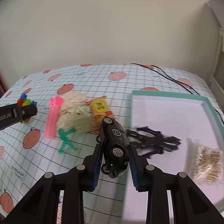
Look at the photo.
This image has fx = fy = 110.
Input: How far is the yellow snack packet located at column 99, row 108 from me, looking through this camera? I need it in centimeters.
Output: Approx. 24.0 centimeters.
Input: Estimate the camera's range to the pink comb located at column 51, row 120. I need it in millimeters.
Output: Approx. 221 millimeters.
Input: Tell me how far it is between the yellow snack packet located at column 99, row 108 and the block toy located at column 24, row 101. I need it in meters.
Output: Approx. 0.155 meters.
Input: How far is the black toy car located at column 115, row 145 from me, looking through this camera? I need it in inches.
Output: Approx. 3.9 inches.
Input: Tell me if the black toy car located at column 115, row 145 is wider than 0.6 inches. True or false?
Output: True.
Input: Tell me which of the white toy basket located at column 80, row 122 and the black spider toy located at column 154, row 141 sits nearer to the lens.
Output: The black spider toy.
